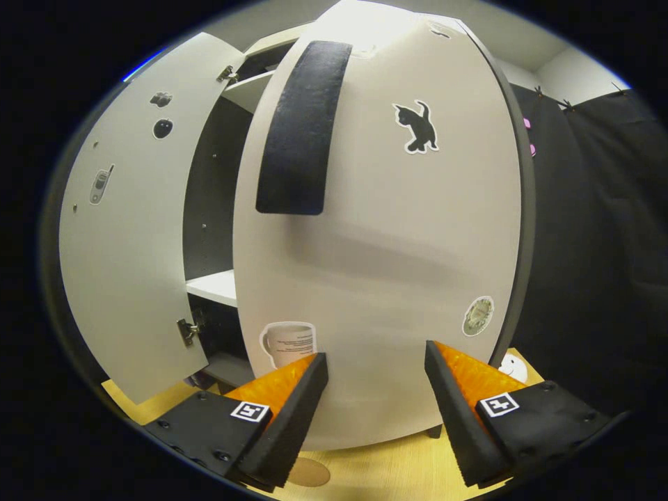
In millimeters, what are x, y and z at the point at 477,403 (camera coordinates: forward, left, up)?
(55, -55, -72)

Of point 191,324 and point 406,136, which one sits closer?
point 406,136

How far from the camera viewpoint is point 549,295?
1.620 ft

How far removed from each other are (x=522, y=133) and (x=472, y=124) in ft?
0.27

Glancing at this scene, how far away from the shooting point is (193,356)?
32.5 cm

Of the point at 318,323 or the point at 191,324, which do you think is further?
the point at 191,324

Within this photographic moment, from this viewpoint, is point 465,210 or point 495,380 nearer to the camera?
point 495,380

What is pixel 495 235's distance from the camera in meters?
0.16

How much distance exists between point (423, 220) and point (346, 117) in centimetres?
10.9

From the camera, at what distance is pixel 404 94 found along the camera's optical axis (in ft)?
0.46

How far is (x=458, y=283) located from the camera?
6.41 inches

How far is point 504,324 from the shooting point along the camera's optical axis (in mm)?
178

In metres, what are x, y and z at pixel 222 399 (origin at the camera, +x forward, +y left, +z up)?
(0.070, 0.055, -0.075)

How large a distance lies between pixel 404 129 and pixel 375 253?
11.5 centimetres

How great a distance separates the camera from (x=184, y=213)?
1.095 feet

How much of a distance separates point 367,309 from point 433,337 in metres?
0.07

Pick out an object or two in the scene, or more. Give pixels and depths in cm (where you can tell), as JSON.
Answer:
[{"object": "black handle", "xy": [304, 125]}, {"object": "cat sticker", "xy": [419, 126], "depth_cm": 14.5}, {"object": "mug sticker", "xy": [289, 343]}]

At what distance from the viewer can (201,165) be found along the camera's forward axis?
35.3 cm
